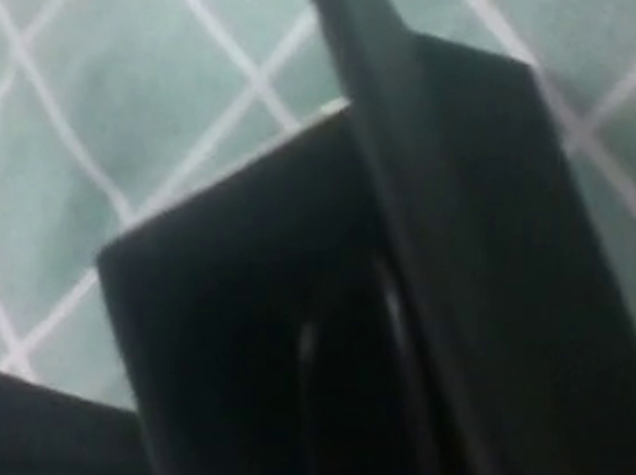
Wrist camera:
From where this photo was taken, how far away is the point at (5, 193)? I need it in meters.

0.287

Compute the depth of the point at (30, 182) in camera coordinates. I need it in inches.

11.1

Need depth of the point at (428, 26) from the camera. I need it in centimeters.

22.7

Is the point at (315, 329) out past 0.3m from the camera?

no

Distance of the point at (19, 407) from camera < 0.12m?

no

